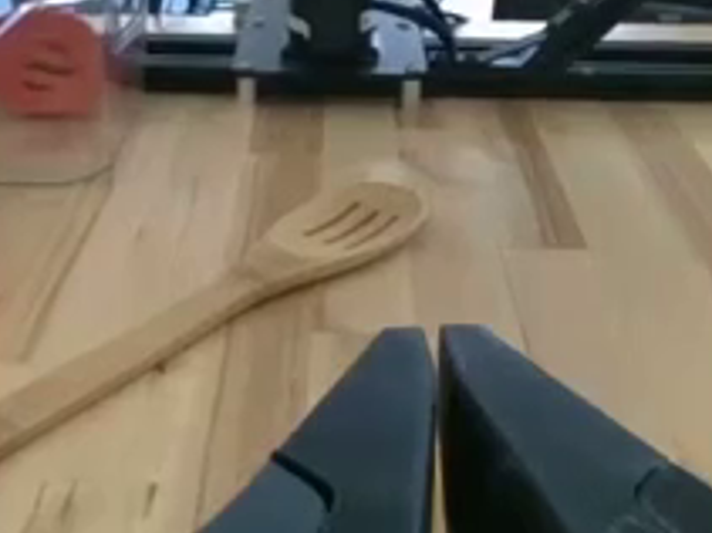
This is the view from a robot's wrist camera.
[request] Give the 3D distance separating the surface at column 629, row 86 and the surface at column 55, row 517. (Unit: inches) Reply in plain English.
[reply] The distance of the surface at column 629, row 86 from the surface at column 55, row 517 is about 19.7 inches.
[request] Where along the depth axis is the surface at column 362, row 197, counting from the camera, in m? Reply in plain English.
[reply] Looking through the camera, the surface at column 362, row 197 is about 0.567 metres away.
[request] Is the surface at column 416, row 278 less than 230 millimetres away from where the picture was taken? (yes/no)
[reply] no
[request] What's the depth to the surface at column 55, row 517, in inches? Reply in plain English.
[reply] The estimated depth of the surface at column 55, row 517 from the camera is 14.0 inches.
